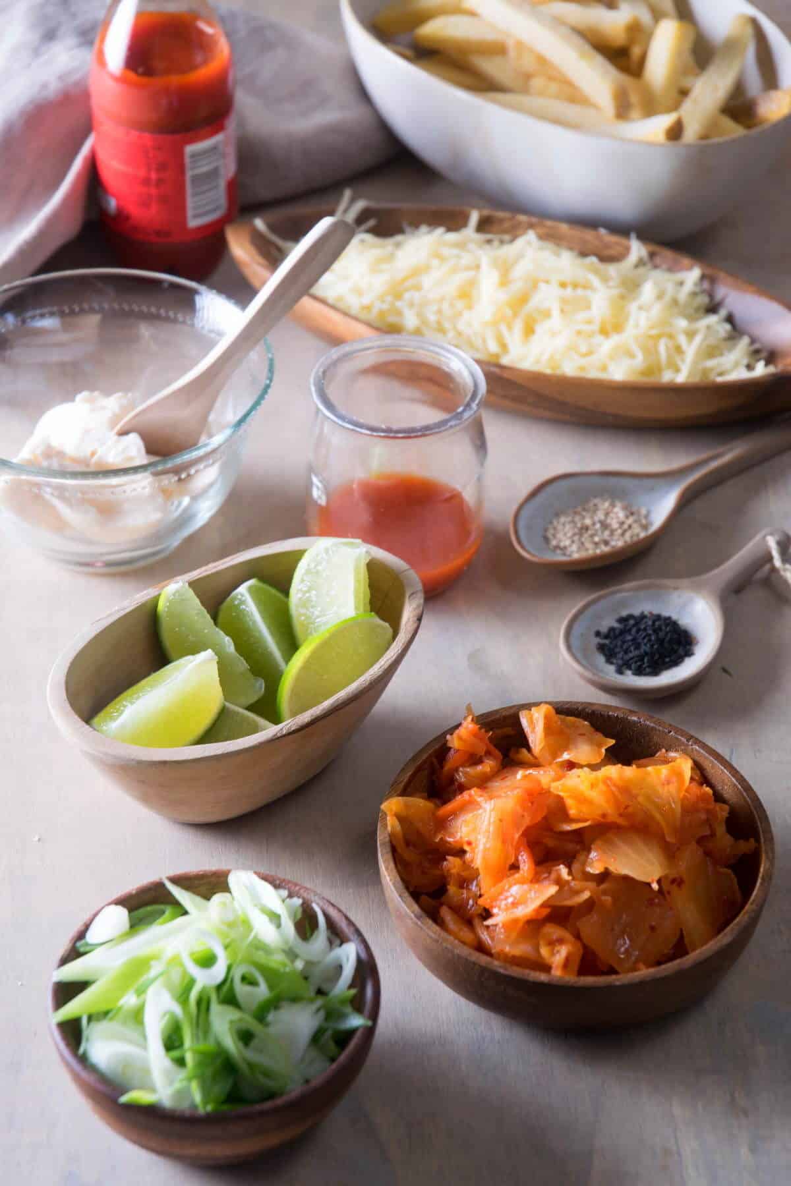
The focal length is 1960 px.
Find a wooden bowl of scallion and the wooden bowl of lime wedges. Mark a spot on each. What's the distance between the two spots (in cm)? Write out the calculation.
Wooden bowl of scallion: at (213, 1012), depth ≈ 59.1 cm
Wooden bowl of lime wedges: at (236, 676), depth ≈ 71.9 cm
Offset in the image plane ≈ 9.6 cm
Depth offset = 71.9 − 59.1 = 12.8 cm
Straight-line distance = √(offset in the image plane² + depth offset²) = √(9.6² + 12.8²) = 16.0 cm
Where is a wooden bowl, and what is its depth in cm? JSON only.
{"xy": [590, 989], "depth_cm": 61.4}
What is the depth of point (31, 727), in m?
0.763
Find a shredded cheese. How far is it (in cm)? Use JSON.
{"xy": [538, 306], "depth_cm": 93.0}
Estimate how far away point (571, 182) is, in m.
1.005
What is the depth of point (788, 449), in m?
0.921
